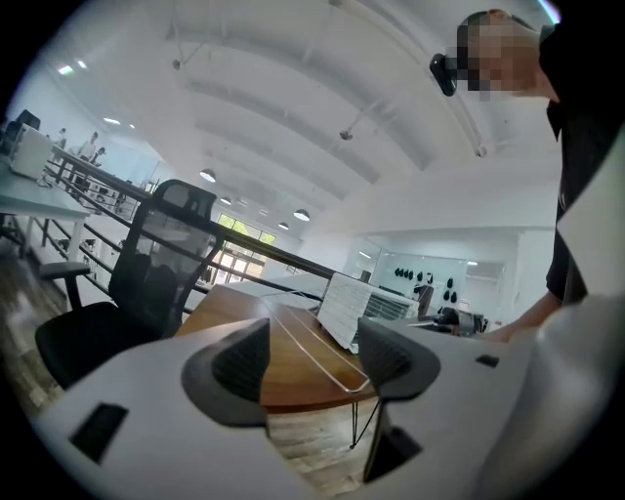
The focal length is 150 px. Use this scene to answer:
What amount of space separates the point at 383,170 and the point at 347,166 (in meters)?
0.93

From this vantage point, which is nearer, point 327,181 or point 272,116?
point 272,116

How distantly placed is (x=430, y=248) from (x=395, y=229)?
2.01 m

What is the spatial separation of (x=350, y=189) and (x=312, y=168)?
1.37 meters

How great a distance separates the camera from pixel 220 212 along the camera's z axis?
5.65 metres

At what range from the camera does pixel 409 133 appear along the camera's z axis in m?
1.97

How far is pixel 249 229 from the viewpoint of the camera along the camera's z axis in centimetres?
611.6

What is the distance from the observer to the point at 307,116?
2509 millimetres

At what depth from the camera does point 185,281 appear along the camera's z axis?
514 mm

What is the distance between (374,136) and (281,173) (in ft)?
10.17

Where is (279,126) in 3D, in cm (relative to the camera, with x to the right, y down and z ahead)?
(-80.3, -289.6, 286.0)

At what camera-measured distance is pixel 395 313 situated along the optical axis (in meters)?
0.68

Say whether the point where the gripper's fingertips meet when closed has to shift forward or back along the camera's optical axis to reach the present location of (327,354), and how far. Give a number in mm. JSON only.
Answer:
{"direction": "forward", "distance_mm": 330}

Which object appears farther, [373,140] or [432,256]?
[432,256]

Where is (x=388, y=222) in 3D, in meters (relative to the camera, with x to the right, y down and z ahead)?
(1.587, -0.560, 2.922)

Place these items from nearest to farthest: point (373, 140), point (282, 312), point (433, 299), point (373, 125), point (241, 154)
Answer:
point (282, 312) < point (373, 125) < point (373, 140) < point (433, 299) < point (241, 154)

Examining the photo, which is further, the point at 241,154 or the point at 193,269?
the point at 241,154

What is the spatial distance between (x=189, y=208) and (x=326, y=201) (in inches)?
206.44

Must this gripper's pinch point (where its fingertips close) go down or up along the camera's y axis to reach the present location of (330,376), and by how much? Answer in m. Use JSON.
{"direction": "down", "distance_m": 0.293}

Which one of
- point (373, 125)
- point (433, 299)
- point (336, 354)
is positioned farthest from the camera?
point (433, 299)

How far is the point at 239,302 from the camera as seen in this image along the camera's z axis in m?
0.59

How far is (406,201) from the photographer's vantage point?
2.62 m

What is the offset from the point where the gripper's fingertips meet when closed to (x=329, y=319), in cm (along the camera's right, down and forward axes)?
(6.3, 26.7, 50.9)

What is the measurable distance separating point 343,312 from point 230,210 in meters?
6.62

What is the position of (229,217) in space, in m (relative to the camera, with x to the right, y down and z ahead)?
(-3.660, -1.348, 5.796)

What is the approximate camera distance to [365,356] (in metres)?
0.08

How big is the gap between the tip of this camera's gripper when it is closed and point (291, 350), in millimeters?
397
